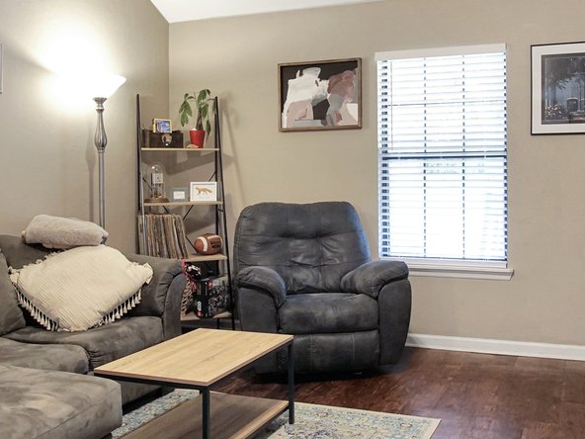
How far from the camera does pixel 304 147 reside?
4.77m

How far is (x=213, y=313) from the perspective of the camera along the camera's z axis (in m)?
4.42

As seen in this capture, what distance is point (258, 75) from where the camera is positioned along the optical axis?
488 centimetres

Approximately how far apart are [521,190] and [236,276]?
1.87m

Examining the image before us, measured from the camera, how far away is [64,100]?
161 inches

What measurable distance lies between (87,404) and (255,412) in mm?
992

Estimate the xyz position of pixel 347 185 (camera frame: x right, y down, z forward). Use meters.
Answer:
(0.38, -0.24, 4.67)

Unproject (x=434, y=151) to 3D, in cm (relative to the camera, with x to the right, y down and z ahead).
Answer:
(95, -46, 448)

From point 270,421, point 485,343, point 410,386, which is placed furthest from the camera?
point 485,343

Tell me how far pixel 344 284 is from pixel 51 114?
2.01 metres

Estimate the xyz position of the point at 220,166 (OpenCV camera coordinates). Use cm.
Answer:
(-52, -39, 496)

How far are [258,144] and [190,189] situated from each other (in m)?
0.59

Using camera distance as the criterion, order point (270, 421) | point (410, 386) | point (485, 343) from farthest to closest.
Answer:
point (485, 343) > point (410, 386) > point (270, 421)

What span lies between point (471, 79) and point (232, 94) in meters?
1.72

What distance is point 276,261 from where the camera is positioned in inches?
170

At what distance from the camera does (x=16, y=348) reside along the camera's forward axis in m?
2.81

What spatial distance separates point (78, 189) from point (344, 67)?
6.33 ft

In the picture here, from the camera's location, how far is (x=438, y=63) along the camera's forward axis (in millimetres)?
4436

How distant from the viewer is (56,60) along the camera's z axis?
13.2ft

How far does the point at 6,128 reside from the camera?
370 centimetres

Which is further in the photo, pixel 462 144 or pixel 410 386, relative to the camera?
pixel 462 144

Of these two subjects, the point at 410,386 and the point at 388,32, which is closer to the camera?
the point at 410,386

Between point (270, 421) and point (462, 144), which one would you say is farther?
point (462, 144)
